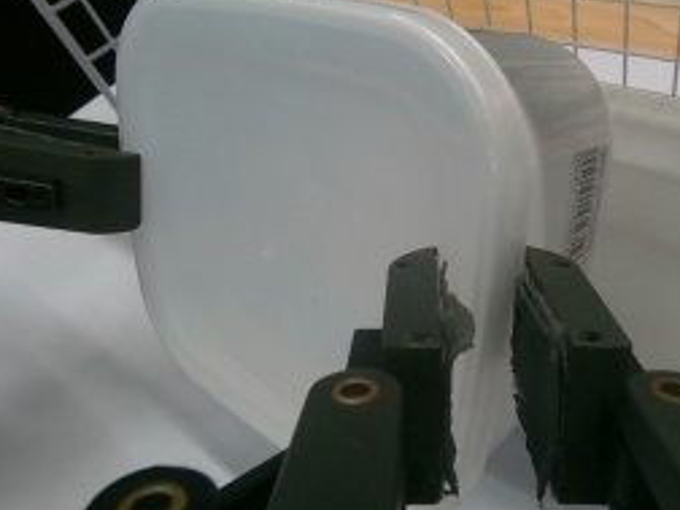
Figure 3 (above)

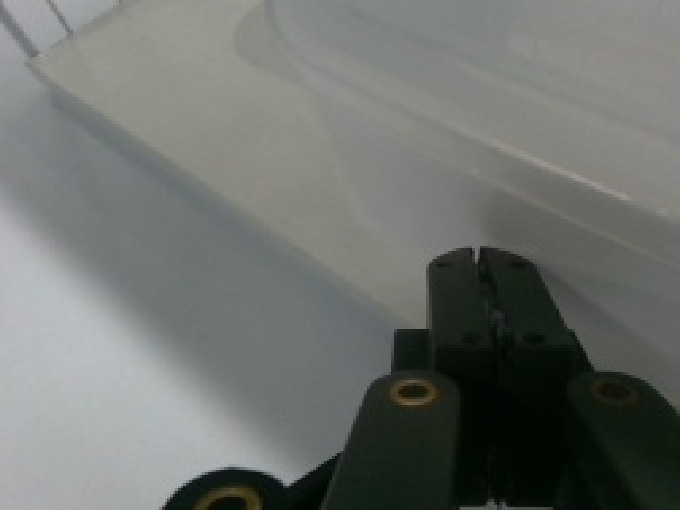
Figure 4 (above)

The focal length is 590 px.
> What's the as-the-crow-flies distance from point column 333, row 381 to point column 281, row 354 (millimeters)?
17
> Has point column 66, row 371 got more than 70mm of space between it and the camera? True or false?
True.
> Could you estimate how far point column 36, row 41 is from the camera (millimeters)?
277
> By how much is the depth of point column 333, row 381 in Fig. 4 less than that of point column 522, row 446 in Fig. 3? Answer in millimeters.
40
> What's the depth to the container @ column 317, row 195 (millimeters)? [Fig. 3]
150
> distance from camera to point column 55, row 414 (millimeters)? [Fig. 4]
168
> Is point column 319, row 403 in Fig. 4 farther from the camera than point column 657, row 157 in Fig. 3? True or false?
False.
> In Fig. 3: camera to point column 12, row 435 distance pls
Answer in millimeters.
282
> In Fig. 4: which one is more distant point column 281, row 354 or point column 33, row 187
point column 33, row 187
